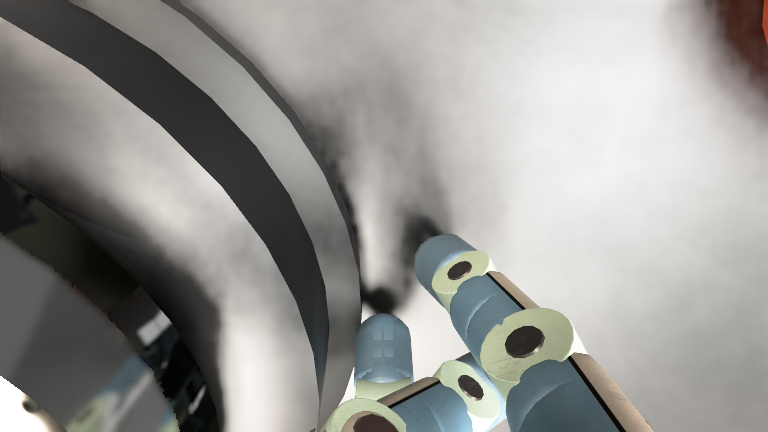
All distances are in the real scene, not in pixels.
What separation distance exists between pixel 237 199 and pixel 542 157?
0.09 meters

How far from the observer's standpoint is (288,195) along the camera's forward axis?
124 millimetres

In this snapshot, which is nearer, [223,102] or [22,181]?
[22,181]

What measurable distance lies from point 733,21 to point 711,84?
0.02m

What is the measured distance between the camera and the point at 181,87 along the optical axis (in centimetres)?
10.6

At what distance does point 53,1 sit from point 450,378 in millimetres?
121

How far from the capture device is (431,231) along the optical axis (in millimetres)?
148

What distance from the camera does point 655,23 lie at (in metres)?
0.12

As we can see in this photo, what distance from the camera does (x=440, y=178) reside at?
141 millimetres

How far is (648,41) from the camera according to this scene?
125mm

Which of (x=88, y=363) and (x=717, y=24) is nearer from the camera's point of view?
(x=88, y=363)

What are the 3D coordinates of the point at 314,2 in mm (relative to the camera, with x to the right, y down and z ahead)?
(-18, -56, 120)

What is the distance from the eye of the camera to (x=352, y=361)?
15.6 cm

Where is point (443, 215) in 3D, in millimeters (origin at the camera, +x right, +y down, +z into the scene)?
(19, 0, 146)

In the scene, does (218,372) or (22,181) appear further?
(218,372)

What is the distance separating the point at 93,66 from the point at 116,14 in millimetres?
31

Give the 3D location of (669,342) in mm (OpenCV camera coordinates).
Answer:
(106, 47, 169)

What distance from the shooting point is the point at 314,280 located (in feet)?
0.41

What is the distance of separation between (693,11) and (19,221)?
0.529ft

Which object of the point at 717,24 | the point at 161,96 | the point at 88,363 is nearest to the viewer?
the point at 88,363

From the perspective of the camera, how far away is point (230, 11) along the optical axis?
0.394 ft

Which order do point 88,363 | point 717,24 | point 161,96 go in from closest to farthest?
point 88,363
point 161,96
point 717,24

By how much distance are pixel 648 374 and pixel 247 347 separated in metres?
0.15
